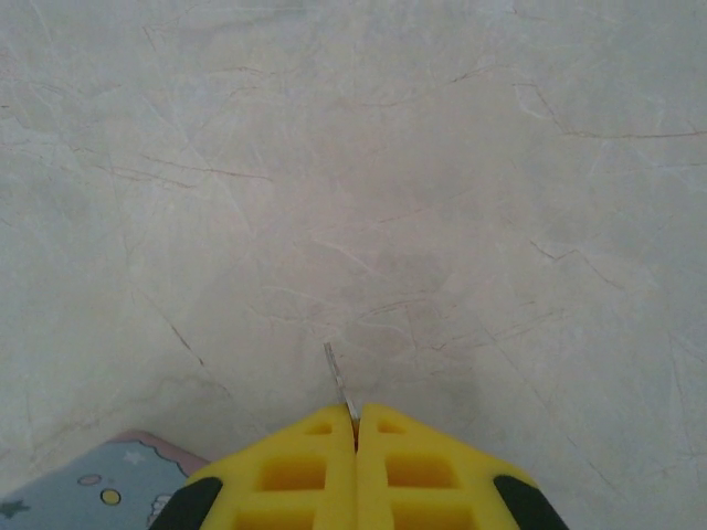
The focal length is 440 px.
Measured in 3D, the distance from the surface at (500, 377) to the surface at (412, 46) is 11.1 cm.
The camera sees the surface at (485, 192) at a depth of 13.8 cm.
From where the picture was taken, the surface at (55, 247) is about 15.3 cm away.
